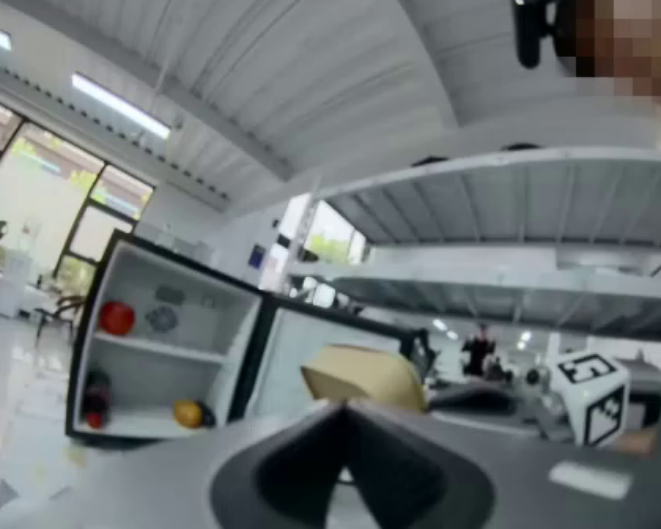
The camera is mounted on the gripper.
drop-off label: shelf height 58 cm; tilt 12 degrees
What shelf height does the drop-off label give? 58 cm
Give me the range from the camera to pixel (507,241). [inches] 42.2
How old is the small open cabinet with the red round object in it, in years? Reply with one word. Unknown
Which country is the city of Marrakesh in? Marrakesh is in Morocco.
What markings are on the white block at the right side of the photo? It has black, square, code-like patterns on its white faces.
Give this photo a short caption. Gripper's view of a bright workshop
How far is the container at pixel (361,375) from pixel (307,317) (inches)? 16.9
